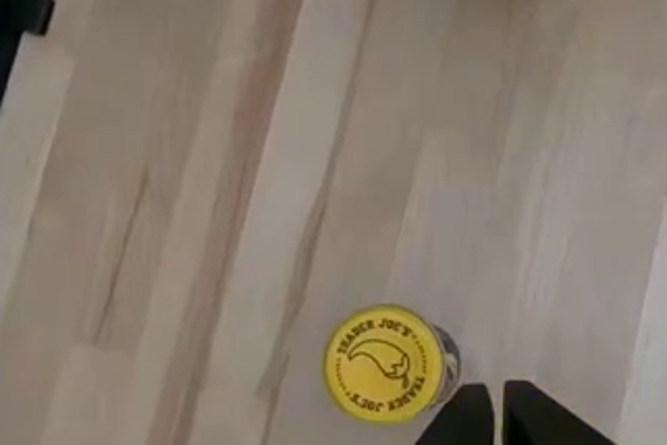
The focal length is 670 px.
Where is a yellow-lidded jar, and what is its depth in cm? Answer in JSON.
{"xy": [389, 356], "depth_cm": 27.4}
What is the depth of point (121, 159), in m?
0.418
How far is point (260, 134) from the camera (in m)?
0.406
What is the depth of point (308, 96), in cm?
40.4
